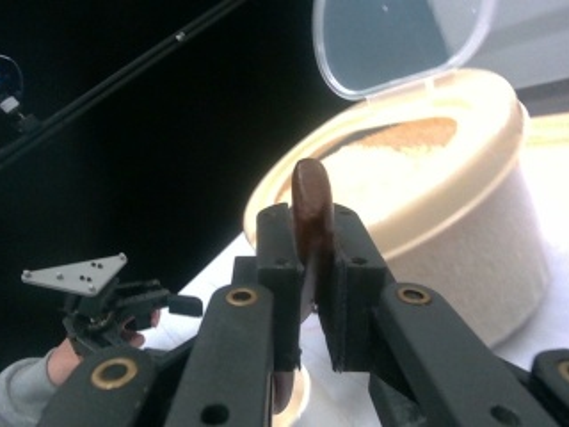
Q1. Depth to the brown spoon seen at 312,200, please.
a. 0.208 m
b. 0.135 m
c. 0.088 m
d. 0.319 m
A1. c

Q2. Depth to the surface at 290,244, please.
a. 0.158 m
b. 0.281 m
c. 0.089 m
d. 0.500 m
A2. c

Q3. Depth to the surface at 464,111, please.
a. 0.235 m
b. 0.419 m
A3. a

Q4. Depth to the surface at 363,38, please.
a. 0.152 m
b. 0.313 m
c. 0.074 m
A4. b

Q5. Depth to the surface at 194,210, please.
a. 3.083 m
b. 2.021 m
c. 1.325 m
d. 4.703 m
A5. c

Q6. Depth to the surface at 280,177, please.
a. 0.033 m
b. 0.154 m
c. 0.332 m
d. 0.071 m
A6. c

